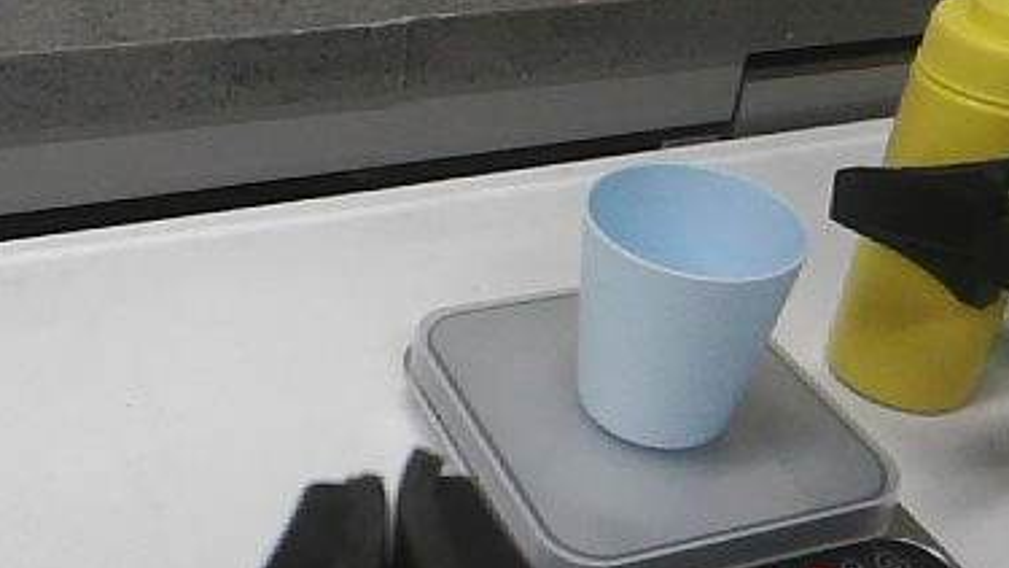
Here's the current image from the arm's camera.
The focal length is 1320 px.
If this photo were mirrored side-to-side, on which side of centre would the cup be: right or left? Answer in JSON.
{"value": "left"}
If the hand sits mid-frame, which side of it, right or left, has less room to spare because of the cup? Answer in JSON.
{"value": "right"}
